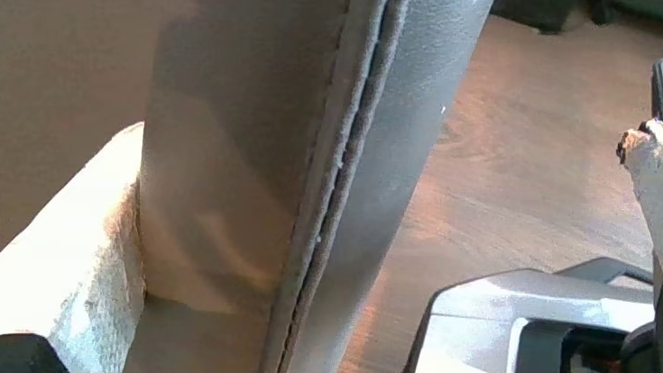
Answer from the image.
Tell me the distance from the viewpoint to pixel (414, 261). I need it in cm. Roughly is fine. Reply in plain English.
Along the camera's viewing axis, pixel (414, 261) is 101 centimeters out.
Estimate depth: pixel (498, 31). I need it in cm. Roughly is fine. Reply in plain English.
Relative to the camera, pixel (498, 31) sits at a depth of 166 centimeters.
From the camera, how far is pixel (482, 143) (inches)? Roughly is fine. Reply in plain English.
The estimated depth of pixel (482, 143) from the camera is 51 inches.
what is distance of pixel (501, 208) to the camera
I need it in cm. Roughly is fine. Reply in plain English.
The camera sees pixel (501, 208) at a depth of 115 centimeters.
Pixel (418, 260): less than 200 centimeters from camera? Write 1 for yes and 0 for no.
1
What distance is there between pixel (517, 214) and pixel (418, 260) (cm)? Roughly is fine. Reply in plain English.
The vector from pixel (517, 214) to pixel (418, 260) has a length of 27 centimeters.
